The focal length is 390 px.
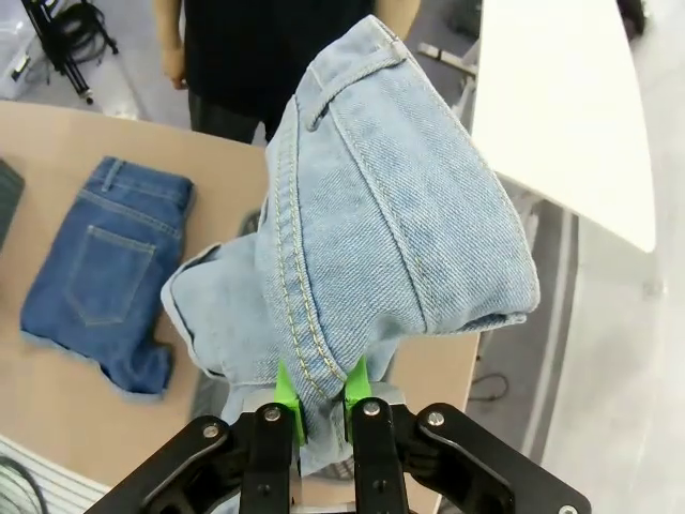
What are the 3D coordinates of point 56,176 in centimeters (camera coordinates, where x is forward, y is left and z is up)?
(52.9, 49.1, 15.6)

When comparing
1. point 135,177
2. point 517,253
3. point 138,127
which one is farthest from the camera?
point 138,127

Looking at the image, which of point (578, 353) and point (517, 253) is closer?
point (517, 253)

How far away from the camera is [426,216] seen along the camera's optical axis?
11.2 cm

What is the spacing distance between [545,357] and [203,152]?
1.632 meters

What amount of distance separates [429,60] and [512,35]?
1047 millimetres

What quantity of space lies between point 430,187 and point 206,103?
0.749 meters

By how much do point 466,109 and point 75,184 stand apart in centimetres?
154.6

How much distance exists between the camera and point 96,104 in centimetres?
139.6

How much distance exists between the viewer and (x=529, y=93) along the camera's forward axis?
741 mm

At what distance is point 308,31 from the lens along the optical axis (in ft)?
1.709

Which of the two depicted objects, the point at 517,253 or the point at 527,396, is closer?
the point at 517,253

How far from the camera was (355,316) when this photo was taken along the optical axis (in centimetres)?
11.4

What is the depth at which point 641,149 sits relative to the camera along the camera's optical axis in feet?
2.641

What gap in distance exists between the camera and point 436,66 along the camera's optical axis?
5.615 ft

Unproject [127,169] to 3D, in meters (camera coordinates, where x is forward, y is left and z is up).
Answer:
(0.519, 0.326, 0.148)

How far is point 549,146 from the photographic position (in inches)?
28.62

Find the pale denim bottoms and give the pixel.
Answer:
[396, 236]
